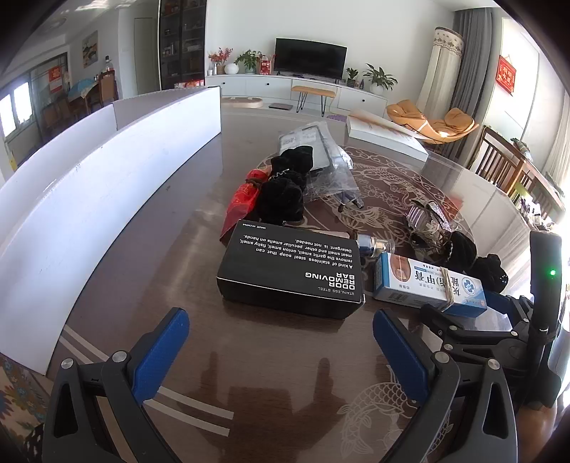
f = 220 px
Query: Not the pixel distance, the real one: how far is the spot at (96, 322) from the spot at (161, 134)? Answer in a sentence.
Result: A straight line from the spot at (96, 322) to the spot at (161, 134) would be 23.1 cm long.
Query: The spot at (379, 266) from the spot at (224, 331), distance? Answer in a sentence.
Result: The real-world distance between the spot at (379, 266) and the spot at (224, 331) is approximately 14.3 cm.
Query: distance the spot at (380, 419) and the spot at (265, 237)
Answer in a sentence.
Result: The distance from the spot at (380, 419) to the spot at (265, 237) is 17.0 cm.
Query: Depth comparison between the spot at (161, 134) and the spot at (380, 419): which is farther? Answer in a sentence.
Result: Comparing the spot at (380, 419) and the spot at (161, 134), the more distant object is the spot at (161, 134).
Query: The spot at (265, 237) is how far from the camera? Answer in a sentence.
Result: The depth of the spot at (265, 237) is 17.0 cm.
